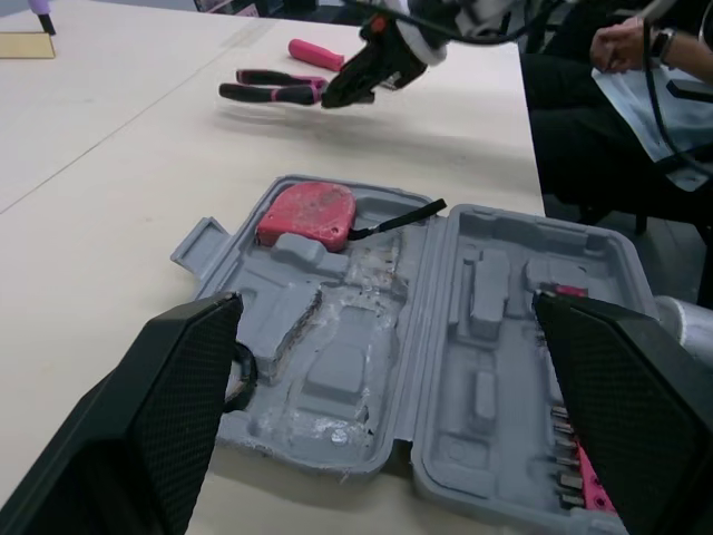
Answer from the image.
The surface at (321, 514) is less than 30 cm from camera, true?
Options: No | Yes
Yes
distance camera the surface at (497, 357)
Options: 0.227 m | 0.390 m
0.227 m
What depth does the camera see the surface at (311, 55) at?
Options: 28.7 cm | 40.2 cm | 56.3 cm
56.3 cm
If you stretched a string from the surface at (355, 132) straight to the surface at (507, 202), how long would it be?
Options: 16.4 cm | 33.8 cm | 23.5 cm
16.4 cm
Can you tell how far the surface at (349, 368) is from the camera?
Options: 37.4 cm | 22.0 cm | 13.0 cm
22.0 cm
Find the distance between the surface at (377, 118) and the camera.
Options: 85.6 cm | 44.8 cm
44.8 cm
